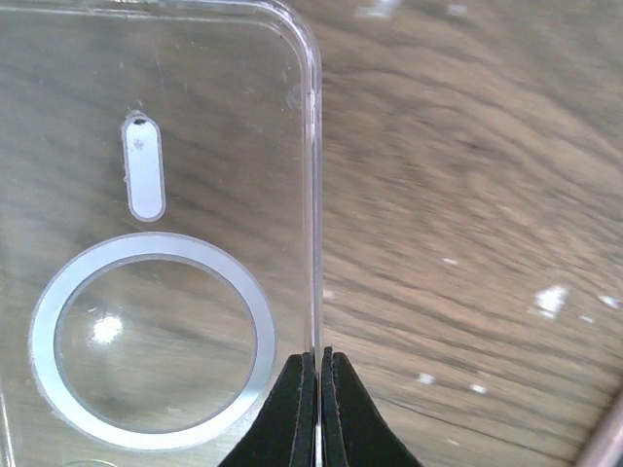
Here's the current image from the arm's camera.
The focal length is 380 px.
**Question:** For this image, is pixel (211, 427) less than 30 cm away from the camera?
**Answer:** Yep.

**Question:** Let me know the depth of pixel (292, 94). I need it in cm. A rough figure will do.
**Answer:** 14 cm.

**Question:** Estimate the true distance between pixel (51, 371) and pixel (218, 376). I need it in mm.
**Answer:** 56 mm.

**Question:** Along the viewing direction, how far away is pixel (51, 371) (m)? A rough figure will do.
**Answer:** 0.13 m.

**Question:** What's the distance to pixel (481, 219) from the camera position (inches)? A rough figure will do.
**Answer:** 7 in.

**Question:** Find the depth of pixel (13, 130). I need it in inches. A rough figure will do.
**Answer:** 5 in.

